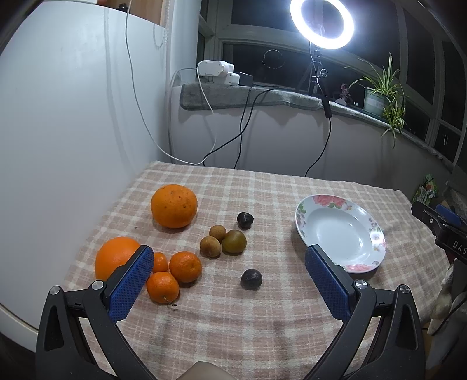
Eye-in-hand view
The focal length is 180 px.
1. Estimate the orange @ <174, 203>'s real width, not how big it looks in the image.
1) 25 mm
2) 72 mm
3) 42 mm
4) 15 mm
2
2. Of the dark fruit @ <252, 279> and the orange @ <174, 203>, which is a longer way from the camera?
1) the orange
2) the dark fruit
1
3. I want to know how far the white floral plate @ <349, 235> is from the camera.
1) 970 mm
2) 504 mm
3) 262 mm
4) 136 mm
3
